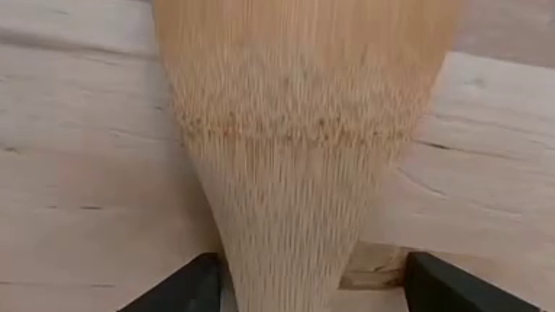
how far do my fingers have to go to hit the light wooden utensil, each way
[1] left 5 millimetres; up 56 millimetres; back 4 millimetres [2] left 5 millimetres; down 56 millimetres; back 4 millimetres
Answer:
1
